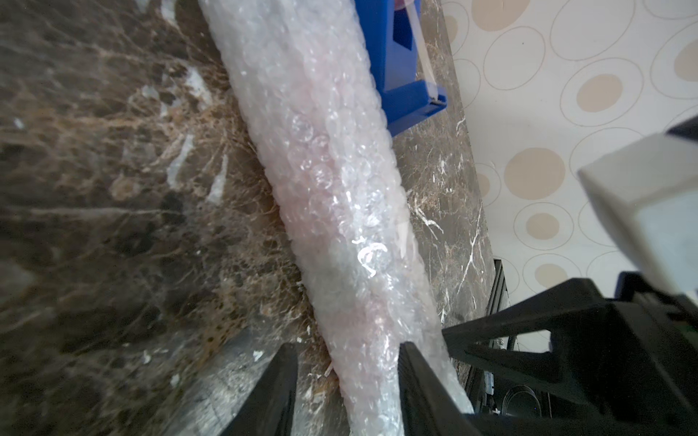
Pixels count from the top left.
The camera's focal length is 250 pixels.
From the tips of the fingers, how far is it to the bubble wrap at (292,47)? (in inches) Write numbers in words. Five inches
